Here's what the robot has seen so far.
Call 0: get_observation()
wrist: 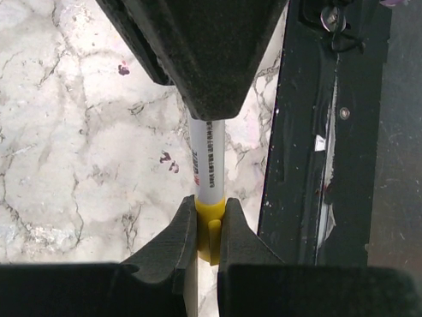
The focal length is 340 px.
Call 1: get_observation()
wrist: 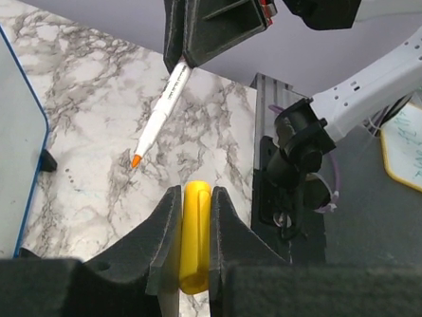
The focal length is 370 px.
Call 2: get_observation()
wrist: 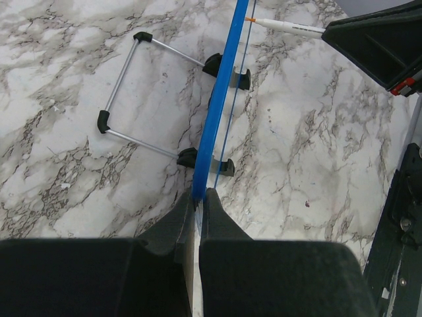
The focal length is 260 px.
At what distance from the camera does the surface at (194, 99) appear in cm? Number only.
35
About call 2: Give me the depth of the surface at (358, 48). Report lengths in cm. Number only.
25
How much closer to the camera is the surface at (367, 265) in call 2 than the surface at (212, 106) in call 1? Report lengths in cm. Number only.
32
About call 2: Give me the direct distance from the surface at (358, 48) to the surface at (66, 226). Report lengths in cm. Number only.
33
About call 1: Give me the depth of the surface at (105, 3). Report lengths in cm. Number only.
76
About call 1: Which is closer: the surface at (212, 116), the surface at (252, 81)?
surface at (212, 116)
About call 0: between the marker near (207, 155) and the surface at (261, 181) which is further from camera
surface at (261, 181)
